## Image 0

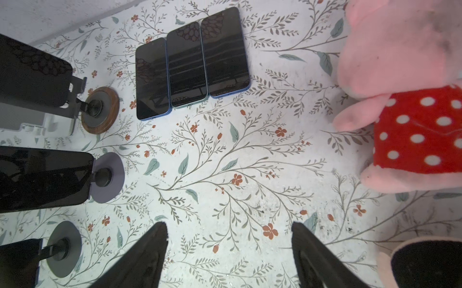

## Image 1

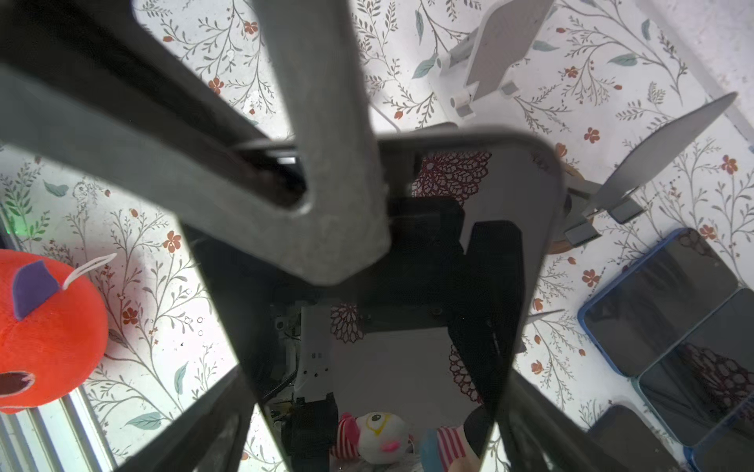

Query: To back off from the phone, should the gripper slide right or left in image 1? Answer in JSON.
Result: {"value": "left"}
